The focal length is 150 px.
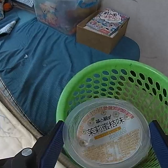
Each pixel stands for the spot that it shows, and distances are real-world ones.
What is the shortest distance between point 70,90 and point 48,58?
0.49 meters

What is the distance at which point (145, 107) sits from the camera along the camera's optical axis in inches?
15.09

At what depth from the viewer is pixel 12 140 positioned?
0.597ft

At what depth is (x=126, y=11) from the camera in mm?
788

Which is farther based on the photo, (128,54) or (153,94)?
(128,54)

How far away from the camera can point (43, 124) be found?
1.766ft

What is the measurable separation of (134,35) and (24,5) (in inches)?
36.86

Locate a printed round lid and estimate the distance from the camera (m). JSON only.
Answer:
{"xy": [107, 135], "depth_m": 0.109}

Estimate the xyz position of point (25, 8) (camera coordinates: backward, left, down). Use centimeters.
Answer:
(-110.9, 53.7, -64.6)

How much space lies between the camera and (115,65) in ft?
1.10

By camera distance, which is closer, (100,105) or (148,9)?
(100,105)

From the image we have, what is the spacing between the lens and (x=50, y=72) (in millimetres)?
674

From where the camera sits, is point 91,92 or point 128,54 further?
point 128,54

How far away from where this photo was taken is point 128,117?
11.5 centimetres

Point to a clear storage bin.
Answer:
(69, 3)

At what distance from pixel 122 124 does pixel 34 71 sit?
0.63 m

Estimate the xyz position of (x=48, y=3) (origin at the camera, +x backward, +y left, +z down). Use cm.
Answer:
(-77.0, 22.7, -47.2)

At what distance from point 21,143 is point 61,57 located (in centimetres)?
58.9

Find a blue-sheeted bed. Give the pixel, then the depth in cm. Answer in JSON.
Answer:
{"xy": [40, 58], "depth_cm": 72.7}

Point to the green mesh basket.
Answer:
(154,75)

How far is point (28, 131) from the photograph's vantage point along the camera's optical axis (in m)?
0.20
